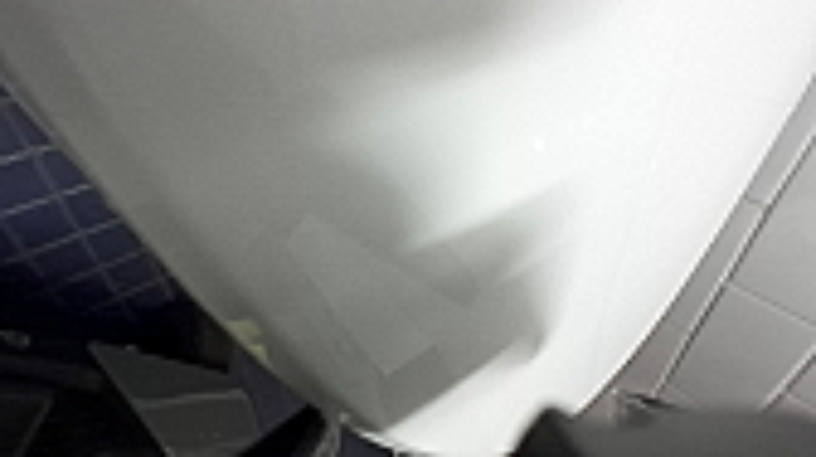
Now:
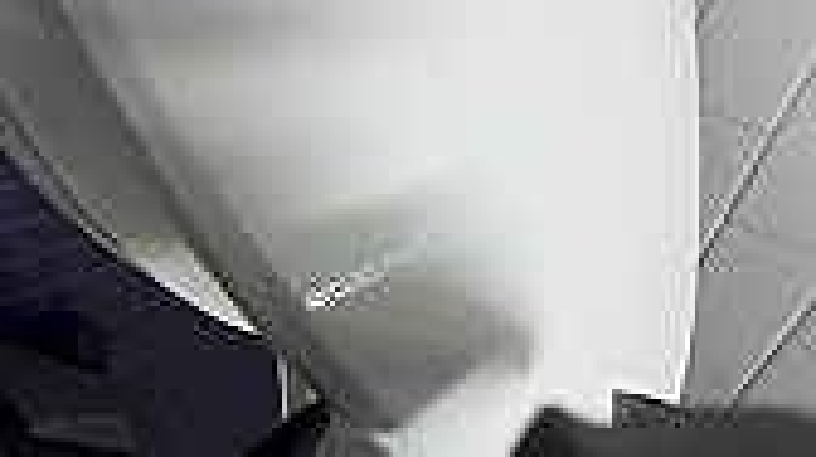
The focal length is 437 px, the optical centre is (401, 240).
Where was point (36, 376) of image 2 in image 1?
[164, 384]
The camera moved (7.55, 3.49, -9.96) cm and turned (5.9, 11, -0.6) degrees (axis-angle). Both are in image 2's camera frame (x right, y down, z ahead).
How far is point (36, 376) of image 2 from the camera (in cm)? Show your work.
In image 1: (164, 384)
Lens distortion: small
Without the rotation = (164, 384) rotated by (-5.9, -11, 0.6) degrees = (24, 458)
Disparity in y = 458 - 376 = 82 px
Pixels from centre = 458 - 240 = 218 px
Depth = (focal length · move down - pixels from centre · move ahead) / disparity = (437 · 3.49 - 218 · (-9.96)) / 82 = (1525.13 - (-2171.28)) / 82 = 3696.41 / 82 = 45.1 cm
